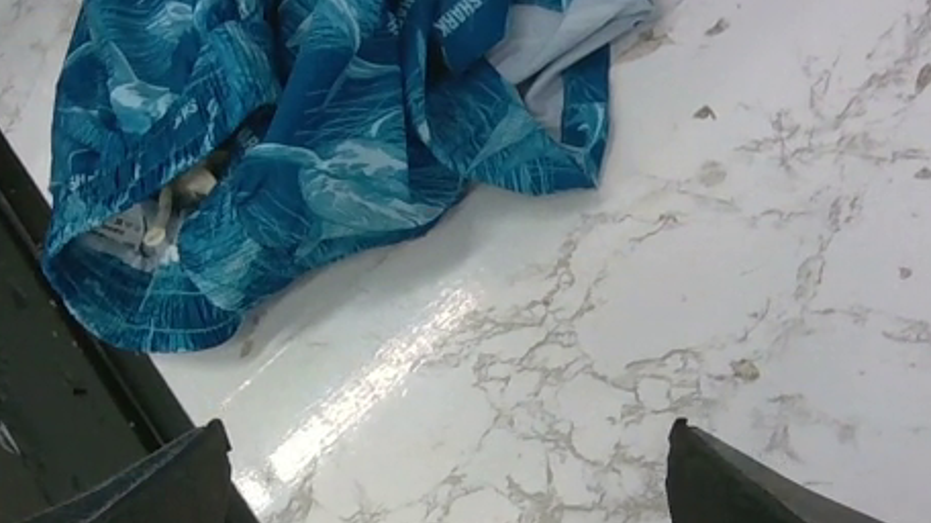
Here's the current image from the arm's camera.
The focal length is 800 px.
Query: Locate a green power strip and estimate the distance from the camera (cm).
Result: green power strip not found
